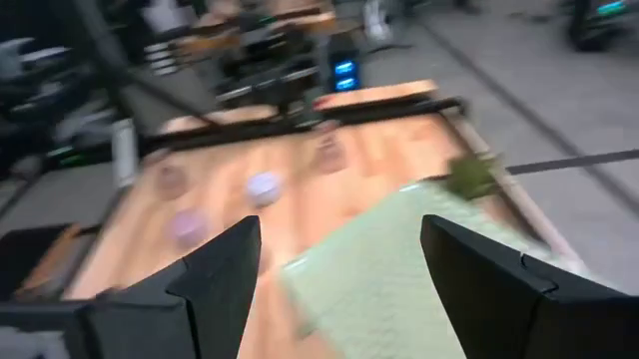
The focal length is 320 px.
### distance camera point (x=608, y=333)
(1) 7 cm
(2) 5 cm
2

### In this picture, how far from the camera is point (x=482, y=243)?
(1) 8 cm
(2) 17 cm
1

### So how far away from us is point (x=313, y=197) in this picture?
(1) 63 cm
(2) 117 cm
1

